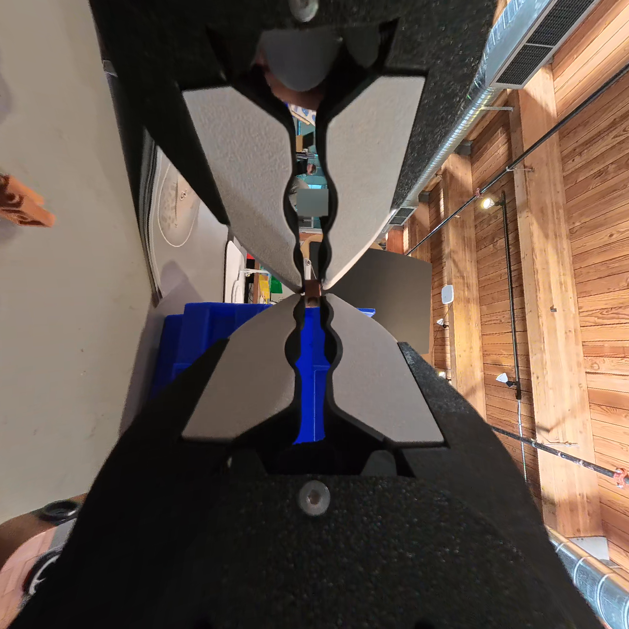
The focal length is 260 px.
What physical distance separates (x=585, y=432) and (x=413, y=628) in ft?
10.64

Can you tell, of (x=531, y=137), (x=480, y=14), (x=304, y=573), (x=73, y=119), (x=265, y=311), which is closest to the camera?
(x=304, y=573)

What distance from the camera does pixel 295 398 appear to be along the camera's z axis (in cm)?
7.4

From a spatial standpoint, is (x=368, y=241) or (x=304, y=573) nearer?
(x=304, y=573)

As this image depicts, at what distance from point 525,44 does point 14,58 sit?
3.23 meters

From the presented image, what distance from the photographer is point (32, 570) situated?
3.68 inches

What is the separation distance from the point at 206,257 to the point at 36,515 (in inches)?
13.46

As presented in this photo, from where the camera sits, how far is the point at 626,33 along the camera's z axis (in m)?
2.05

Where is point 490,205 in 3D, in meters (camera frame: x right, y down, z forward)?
(2.110, -1.303, 3.156)

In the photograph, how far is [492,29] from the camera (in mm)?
2300

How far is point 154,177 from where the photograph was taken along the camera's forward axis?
214 millimetres

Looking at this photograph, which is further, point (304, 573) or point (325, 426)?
point (325, 426)

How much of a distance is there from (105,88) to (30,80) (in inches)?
2.59

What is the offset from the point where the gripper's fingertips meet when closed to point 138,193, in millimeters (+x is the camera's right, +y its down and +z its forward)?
(-152, -96, 84)

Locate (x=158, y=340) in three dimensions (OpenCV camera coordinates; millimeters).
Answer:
(-159, 26, 269)

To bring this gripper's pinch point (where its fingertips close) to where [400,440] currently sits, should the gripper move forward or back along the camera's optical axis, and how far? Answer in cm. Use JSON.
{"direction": "back", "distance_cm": 8.0}

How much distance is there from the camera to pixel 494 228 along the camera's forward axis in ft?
11.13

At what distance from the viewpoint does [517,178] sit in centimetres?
258.4

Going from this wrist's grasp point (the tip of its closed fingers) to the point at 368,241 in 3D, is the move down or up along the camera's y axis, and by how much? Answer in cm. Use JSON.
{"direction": "up", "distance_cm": 2.2}

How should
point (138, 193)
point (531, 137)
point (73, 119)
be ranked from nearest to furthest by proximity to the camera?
1. point (73, 119)
2. point (138, 193)
3. point (531, 137)

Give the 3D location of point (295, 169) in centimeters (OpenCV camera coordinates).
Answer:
(-0.6, -4.7, 8.5)

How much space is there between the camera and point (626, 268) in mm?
2003

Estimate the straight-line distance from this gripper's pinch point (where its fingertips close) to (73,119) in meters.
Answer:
0.18

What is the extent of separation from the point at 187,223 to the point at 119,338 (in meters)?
0.17

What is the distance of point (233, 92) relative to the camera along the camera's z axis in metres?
0.07

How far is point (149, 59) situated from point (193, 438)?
3.59 inches

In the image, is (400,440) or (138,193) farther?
(138,193)
